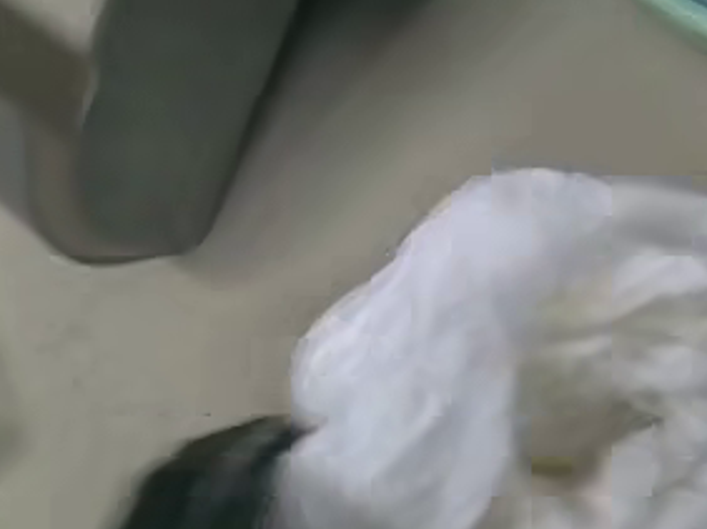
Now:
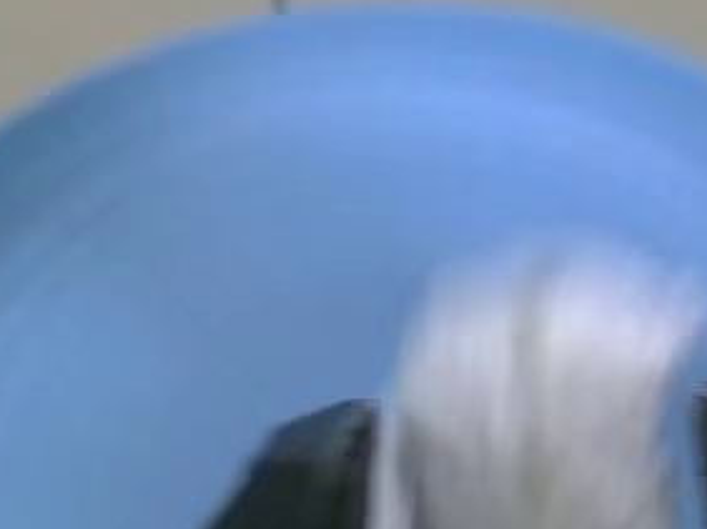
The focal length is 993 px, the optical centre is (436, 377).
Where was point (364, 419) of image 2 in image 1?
on the gripper
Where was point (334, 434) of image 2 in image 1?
on the gripper
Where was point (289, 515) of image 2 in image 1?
on the gripper
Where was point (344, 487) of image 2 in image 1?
on the gripper
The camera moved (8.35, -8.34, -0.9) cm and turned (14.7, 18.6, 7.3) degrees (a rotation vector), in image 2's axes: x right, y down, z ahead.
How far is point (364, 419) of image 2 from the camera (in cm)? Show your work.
Same point in image 1: it moves with the camera, so can't triangulate
Estimated depth: about 9.0 cm
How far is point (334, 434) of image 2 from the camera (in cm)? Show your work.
Same point in image 1: it moves with the camera, so can't triangulate
Estimated depth: about 8.8 cm
